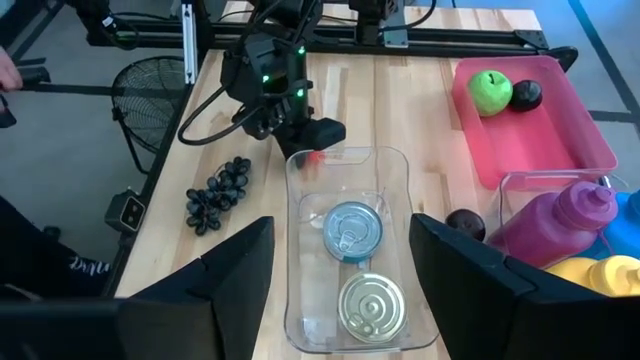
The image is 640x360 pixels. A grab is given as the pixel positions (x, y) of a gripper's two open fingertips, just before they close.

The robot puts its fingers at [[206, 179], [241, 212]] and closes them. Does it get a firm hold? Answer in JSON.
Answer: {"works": true}

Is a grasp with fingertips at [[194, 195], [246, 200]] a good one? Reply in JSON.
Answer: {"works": false, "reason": "slips"}

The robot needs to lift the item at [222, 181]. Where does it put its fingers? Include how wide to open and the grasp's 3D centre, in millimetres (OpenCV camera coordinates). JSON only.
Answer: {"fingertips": [[205, 180], [236, 215]], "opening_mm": 83, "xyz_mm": [-151, 30, 498]}

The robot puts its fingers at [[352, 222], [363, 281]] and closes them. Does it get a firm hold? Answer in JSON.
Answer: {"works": false, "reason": "finger_hits_object"}

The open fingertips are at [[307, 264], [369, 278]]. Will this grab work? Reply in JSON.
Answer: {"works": false, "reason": "misses"}

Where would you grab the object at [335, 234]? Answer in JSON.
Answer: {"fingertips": [[319, 240], [378, 256]]}

